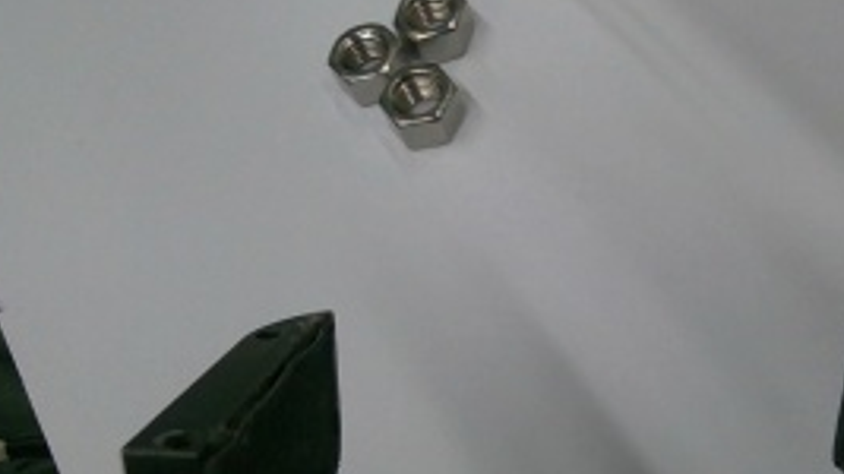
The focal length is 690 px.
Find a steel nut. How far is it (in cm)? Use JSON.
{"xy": [365, 61], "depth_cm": 21.6}
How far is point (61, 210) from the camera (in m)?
0.219
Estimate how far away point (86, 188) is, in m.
0.220
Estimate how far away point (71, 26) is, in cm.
24.9
